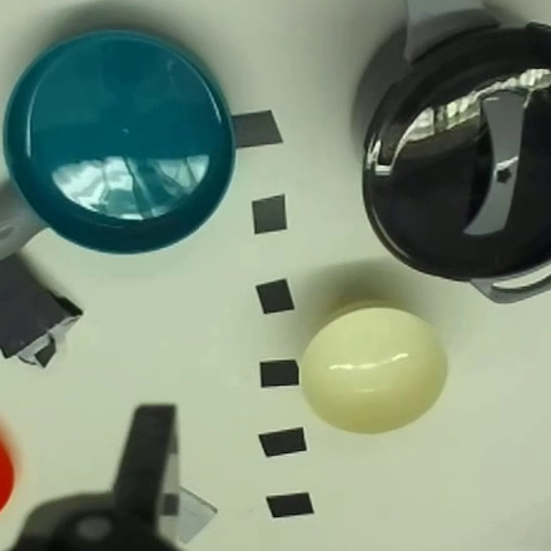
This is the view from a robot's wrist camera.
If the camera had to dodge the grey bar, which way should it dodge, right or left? left
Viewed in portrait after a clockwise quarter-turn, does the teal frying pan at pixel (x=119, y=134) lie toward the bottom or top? top
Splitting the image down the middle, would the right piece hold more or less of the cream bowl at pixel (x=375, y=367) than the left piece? more
